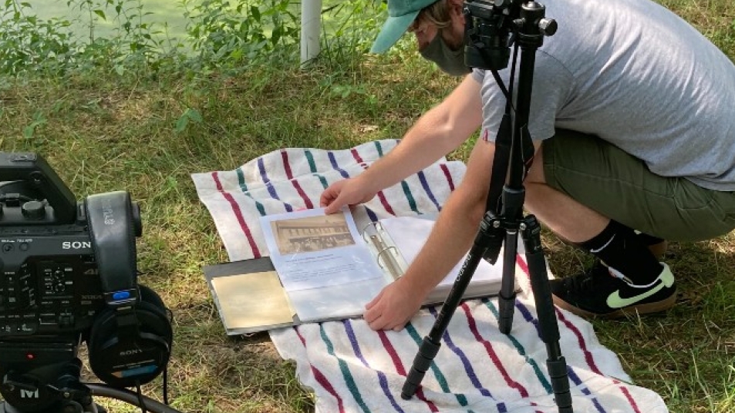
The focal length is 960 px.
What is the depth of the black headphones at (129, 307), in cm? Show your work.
Opposite edges: (126, 192), (130, 386)
Actual size ≈ 23.0 cm
Size in the image = √((130 - 126)² + (386 - 192)²) = 194 px
Distance = focal length · actual size / size in the image = 960 · 23.0 / 194 = 113.8 cm
